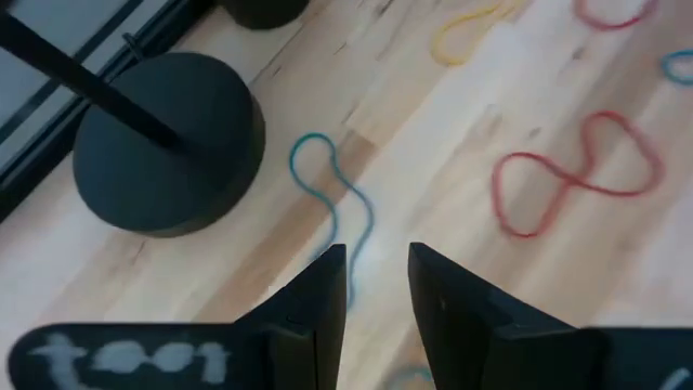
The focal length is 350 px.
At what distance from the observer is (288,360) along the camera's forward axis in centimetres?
4.0

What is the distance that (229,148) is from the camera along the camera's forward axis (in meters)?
0.26

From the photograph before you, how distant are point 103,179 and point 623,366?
1.031 feet

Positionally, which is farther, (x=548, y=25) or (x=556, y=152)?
(x=548, y=25)

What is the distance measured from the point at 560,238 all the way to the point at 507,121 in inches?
3.53

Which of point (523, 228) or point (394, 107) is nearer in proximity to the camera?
point (523, 228)

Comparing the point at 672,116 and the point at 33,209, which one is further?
the point at 33,209

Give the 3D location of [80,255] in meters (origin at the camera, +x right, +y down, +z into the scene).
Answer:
(-0.216, 0.046, 0.279)

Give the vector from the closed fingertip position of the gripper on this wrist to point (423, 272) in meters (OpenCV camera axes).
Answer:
(0.009, 0.000, -0.021)

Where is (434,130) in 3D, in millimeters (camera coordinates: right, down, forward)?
(64, -51, 262)

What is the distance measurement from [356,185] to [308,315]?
199 mm

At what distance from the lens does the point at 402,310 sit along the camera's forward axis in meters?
0.23

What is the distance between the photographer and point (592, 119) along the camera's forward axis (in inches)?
9.66

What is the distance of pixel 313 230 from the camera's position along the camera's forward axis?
25.4 centimetres

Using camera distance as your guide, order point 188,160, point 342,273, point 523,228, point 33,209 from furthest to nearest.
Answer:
point 33,209 > point 188,160 > point 523,228 > point 342,273

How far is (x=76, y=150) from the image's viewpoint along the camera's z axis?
0.27 m

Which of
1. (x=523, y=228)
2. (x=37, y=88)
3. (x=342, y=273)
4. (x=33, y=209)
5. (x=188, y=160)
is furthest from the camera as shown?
(x=37, y=88)

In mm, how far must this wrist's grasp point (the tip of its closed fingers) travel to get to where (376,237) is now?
137

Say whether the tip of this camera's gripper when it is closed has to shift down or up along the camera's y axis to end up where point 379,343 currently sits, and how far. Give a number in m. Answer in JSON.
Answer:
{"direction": "down", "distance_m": 0.075}

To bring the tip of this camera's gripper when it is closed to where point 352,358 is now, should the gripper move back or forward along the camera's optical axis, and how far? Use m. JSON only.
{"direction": "forward", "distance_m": 0.116}

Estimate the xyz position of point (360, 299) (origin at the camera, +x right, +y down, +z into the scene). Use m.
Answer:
(0.007, 0.068, 0.235)

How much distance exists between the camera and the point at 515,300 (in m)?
0.07

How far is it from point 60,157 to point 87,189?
0.250ft

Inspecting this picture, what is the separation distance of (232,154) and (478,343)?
228 millimetres

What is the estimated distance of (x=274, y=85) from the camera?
0.973 feet

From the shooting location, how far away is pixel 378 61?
0.942 ft

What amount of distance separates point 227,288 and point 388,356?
0.12 metres
